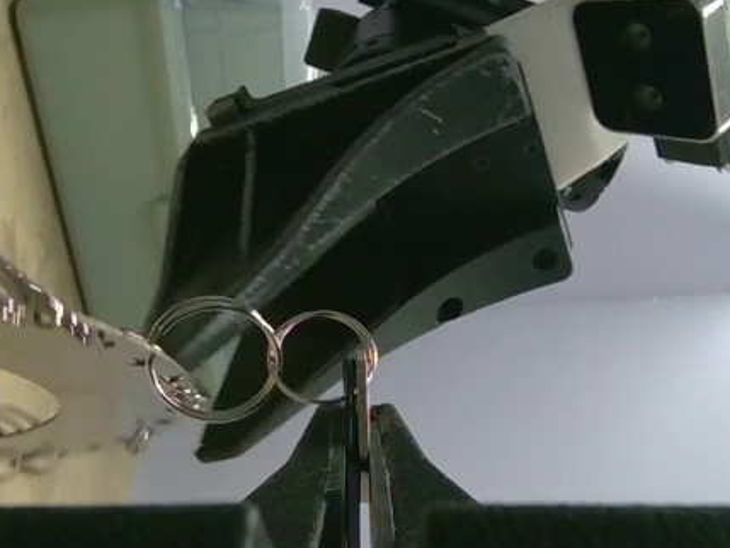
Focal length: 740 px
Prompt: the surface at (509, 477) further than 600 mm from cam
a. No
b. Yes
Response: b

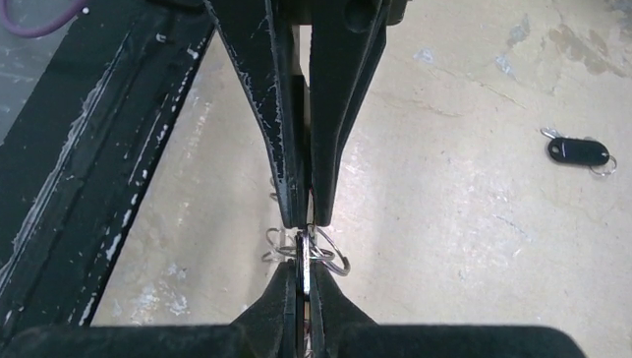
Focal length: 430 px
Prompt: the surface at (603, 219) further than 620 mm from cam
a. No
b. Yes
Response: a

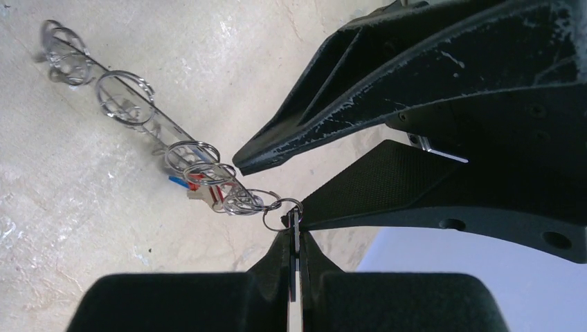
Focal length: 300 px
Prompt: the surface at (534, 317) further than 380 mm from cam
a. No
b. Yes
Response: b

